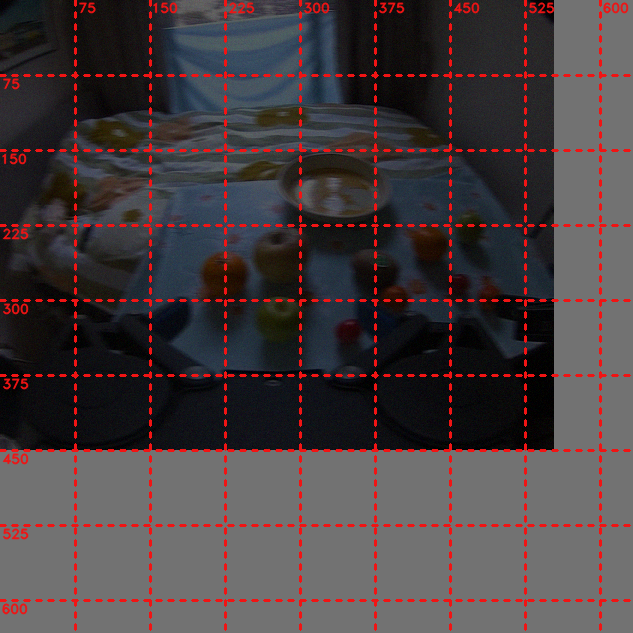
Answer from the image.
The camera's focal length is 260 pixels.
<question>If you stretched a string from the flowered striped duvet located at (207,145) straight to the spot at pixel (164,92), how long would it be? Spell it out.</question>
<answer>eighty-one centimetres</answer>
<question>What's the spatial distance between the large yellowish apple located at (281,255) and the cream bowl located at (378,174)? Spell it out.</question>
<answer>twenty-eight centimetres</answer>
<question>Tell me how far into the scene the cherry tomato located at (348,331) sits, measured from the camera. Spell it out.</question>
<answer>twenty-six centimetres</answer>
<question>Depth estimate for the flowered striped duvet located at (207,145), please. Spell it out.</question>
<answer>one hundred five centimetres</answer>
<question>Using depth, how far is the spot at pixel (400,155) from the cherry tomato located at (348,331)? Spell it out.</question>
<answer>eighty-six centimetres</answer>
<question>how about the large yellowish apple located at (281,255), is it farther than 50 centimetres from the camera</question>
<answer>no</answer>
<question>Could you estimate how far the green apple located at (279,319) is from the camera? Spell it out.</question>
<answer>twenty-six centimetres</answer>
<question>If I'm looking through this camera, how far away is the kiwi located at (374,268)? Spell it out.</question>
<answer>thirty centimetres</answer>
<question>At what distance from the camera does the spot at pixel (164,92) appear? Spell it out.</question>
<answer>one hundred forty-two centimetres</answer>
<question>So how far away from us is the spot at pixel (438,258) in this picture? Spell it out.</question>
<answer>thirty-two centimetres</answer>
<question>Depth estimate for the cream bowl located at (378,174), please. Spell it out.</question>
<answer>forty-five centimetres</answer>
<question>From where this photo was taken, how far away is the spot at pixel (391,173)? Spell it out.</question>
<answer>eighty centimetres</answer>
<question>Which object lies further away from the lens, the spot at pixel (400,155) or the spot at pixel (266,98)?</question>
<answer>the spot at pixel (266,98)</answer>
